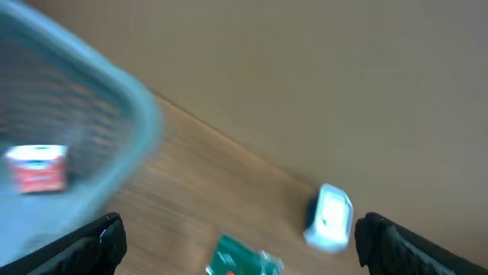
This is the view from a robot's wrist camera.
So is the green packet @ x=236, y=260 left of the fingers, or right of them? Left
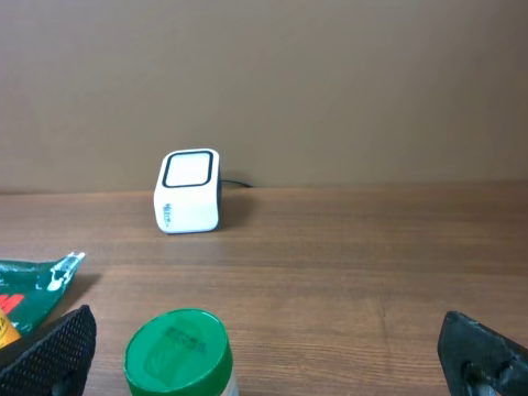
So is the green ribbed lid @ x=178, y=362 left of the fingers, or right of them? Left
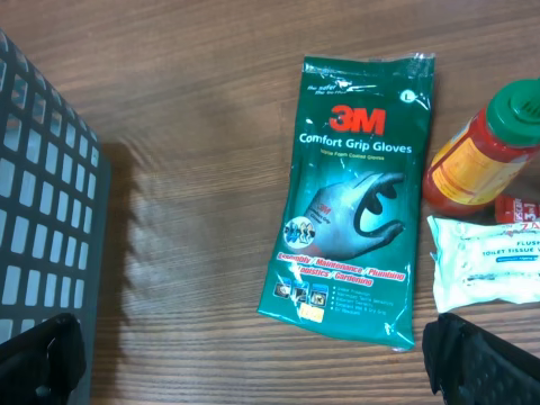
So is the white packet @ x=518, y=263 left of the fingers, or right of them? Right
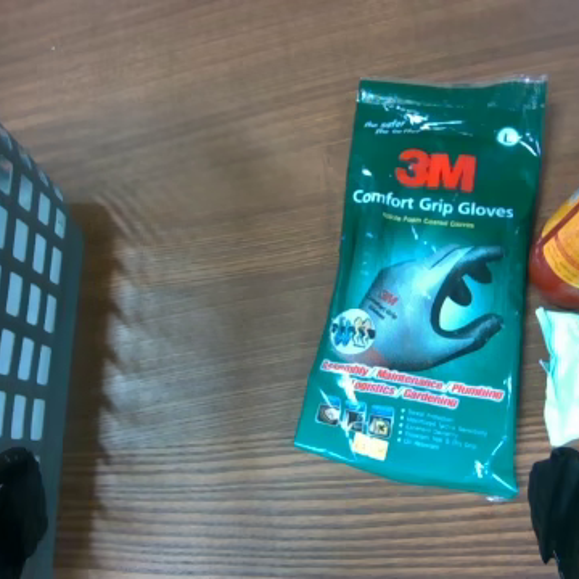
So is the green glove packet @ x=414, y=377 left of the fingers, or right of them? Right
